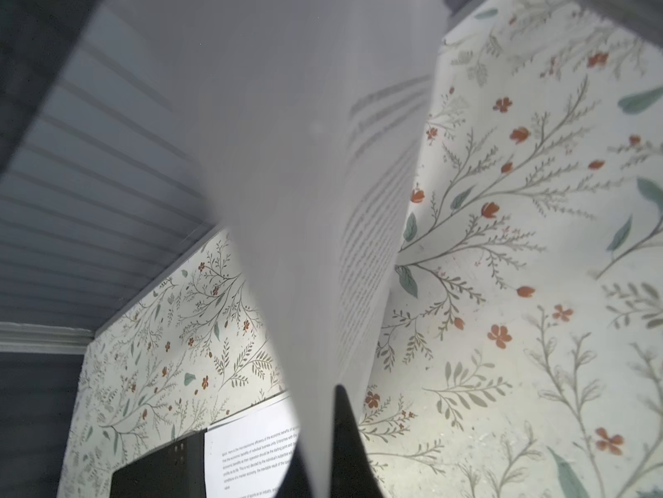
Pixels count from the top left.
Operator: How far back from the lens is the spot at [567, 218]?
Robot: 8.9 in
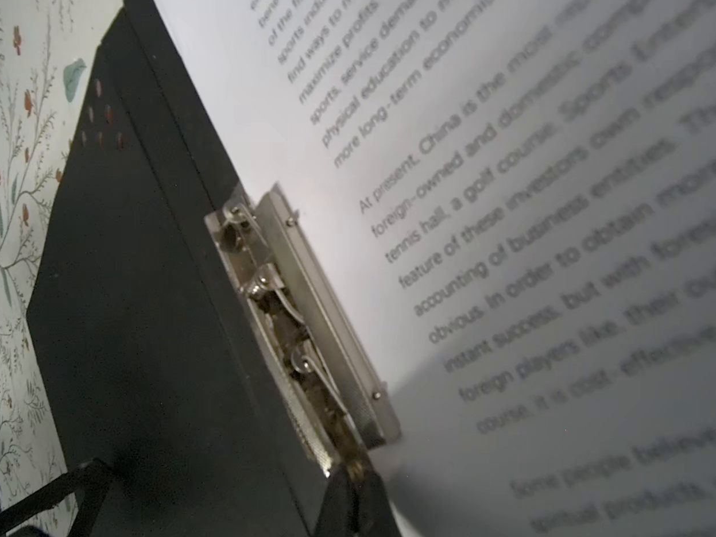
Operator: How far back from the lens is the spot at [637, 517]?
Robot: 2.6 in
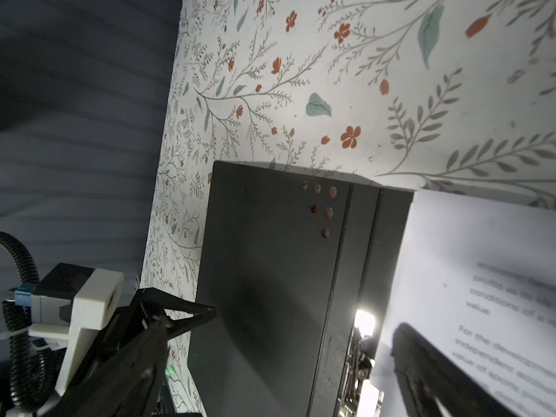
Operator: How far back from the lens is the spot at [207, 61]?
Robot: 14.8 in
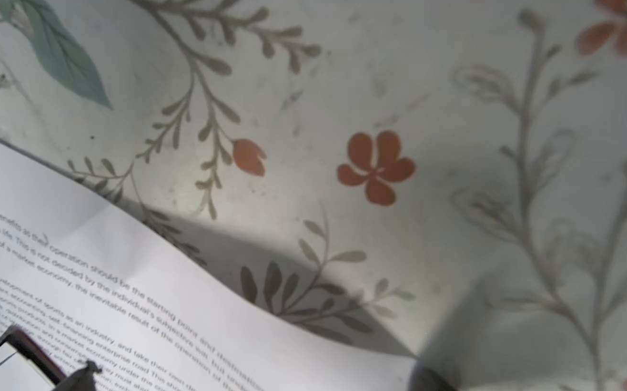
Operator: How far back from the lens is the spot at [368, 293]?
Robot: 3.6 in
